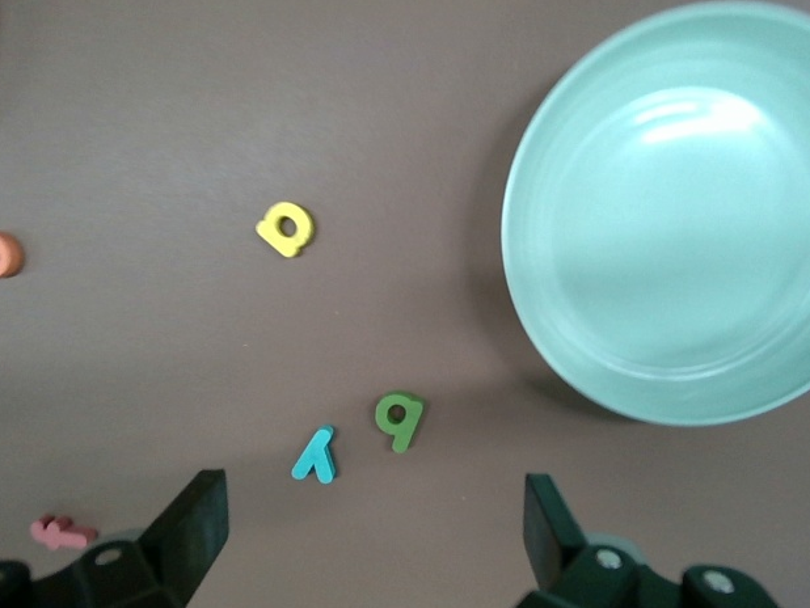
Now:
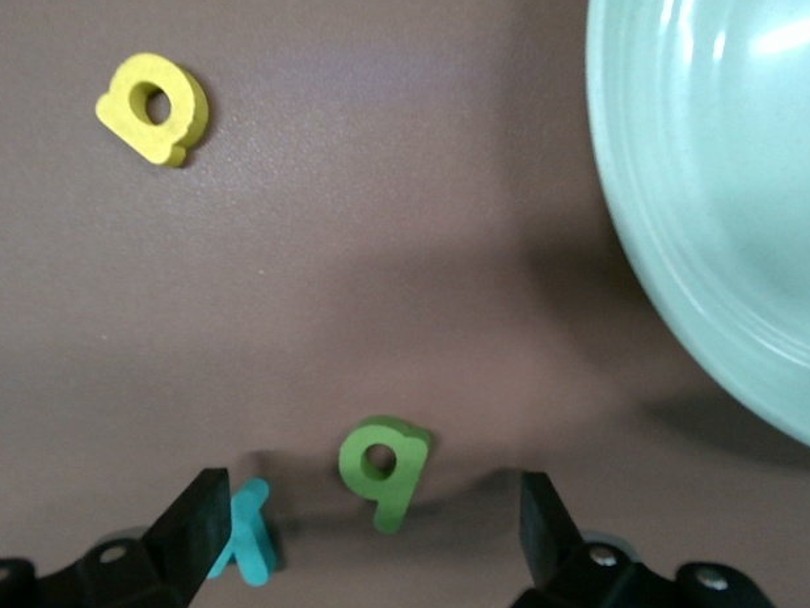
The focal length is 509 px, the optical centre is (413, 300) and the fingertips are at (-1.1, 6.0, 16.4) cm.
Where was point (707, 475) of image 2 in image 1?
[557, 419]
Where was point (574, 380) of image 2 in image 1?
[492, 367]
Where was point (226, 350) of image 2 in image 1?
[314, 354]
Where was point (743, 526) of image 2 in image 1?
[574, 449]
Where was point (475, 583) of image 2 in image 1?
[444, 480]
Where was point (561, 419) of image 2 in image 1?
[486, 389]
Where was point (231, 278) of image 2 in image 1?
[320, 315]
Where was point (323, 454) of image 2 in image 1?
[365, 409]
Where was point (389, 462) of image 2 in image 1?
[402, 414]
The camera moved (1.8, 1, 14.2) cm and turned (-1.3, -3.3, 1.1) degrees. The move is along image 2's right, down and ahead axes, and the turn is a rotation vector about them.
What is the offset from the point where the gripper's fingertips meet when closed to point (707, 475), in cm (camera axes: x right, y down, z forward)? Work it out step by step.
Match in image 1: (557, 419)
Lens distortion: small
Corrected for the turn = (557, 419) rotated by (1.3, 3.3, -1.1) degrees = (591, 406)
Disparity in x = 591 - 707 = -116 px
Pixels from centre = 591 - 413 = 178 px
Depth = (focal length * move right - pixels from centre * move ahead) / disparity = (509 * 1.8 - 178 * 14.2) / (-116) = (916.2 - 2527.6) / (-116) = -1611.4 / (-116) = 13.9 cm
Right of the camera = (x - centre x) * depth / focal length = (707 - 413) * 13.9 / 509 = 8.0 cm
Down from the camera = (y - centre y) * depth / focal length = (475 - 300) * 13.9 / 509 = 4.8 cm
From the fingertips = (right, down, depth) - fingertips = (8.0, 4.8, 13.9) - (-1.1, 6.0, 16.4) = (9.1, -1.2, -2.5) cm
Between the fingers? no
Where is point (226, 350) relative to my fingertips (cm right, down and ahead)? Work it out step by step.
Match in image 1: (314, 354)
Lens distortion: small
Corrected for the turn = (314, 354) rotated by (1.3, 3.3, -1.1) degrees = (345, 343)
Disparity in x = 345 - 226 = 119 px
Pixels from centre = 345 - 413 = -68 px
Depth = (focal length * move right - pixels from centre * move ahead) / disparity = (509 * 1.8 - (-68) * 14.2) / 119 = (916.2 - (-965.6)) / 119 = 1881.8 / 119 = 15.8 cm
Right of the camera = (x - centre x) * depth / focal length = (226 - 413) * 15.8 / 509 = -5.8 cm
Down from the camera = (y - centre y) * depth / focal length = (350 - 300) * 15.8 / 509 = 1.6 cm
From the fingertips = (right, down, depth) - fingertips = (-5.8, 1.6, 15.8) - (-1.1, 6.0, 16.4) = (-4.7, -4.4, -0.6) cm
Between the fingers? no
